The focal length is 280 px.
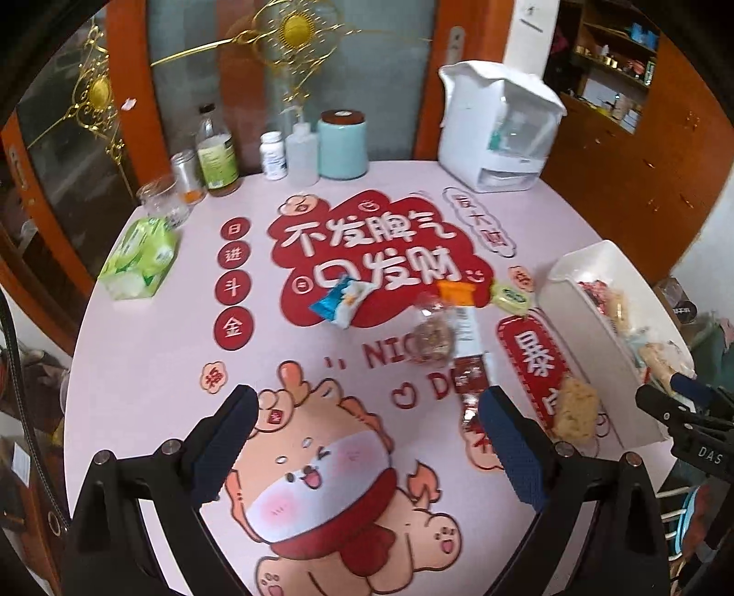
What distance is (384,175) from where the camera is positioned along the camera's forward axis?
0.553 metres

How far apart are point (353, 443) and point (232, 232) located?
1.208ft

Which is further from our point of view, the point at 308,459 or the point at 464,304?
the point at 464,304

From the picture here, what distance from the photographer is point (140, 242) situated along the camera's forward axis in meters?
0.329

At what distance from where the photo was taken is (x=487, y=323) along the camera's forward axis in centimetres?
34.8

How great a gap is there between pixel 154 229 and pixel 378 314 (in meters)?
0.377

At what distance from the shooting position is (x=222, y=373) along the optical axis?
0.281 metres

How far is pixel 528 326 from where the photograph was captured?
0.351 meters

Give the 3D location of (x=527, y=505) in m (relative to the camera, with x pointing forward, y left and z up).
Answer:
(0.212, -0.175, -0.210)

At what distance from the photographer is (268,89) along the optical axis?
417 millimetres

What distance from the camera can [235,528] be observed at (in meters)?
0.187

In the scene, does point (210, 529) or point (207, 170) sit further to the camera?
point (207, 170)

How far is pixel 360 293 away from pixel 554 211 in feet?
1.930

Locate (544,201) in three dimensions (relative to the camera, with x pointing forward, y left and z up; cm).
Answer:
(58.6, -46.6, 28.3)

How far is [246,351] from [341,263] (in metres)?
0.177

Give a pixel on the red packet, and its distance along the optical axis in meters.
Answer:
(470, 381), 0.282 meters

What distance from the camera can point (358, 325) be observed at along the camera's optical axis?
333mm
